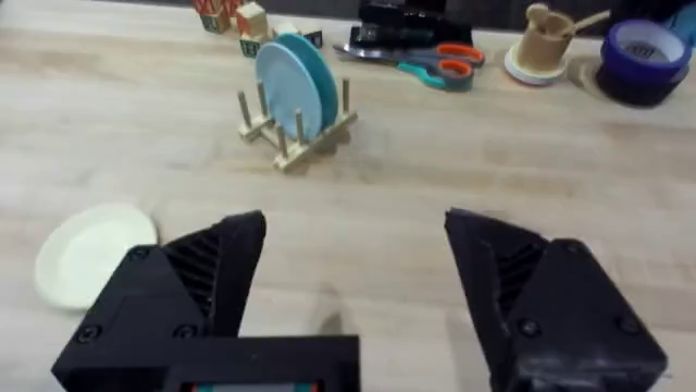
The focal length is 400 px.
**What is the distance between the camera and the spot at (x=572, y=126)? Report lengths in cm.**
51.9

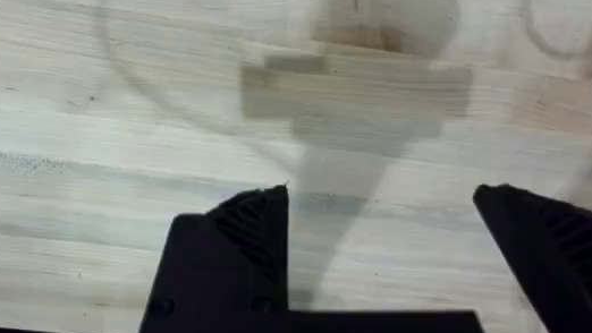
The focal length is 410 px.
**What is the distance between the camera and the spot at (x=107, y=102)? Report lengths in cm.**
35.1

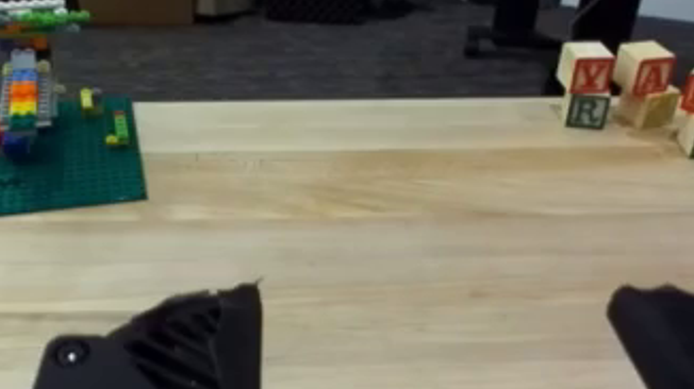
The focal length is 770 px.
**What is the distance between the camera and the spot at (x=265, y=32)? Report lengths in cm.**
320.0

